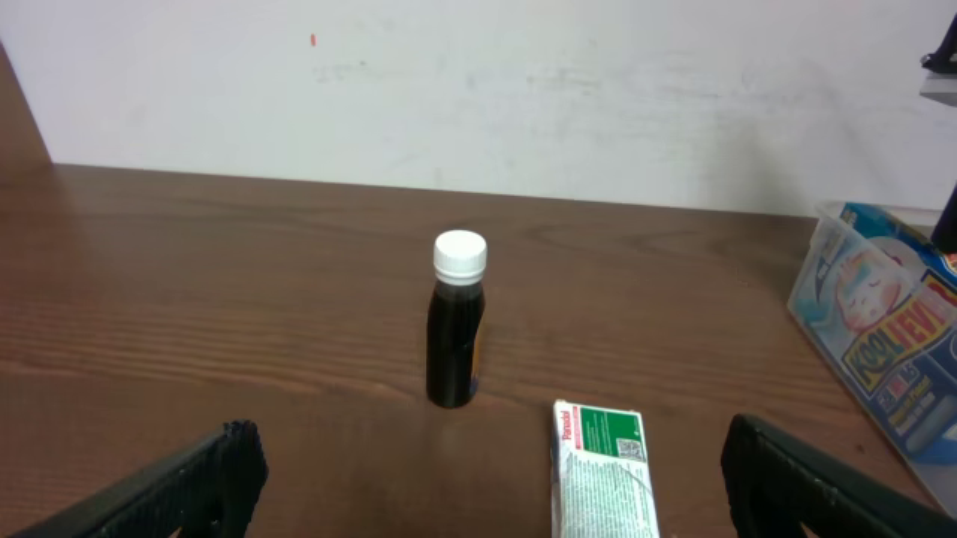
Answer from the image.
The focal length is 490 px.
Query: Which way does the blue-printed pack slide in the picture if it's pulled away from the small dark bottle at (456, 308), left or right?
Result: right
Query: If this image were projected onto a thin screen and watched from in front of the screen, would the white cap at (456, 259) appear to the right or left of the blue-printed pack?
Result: left
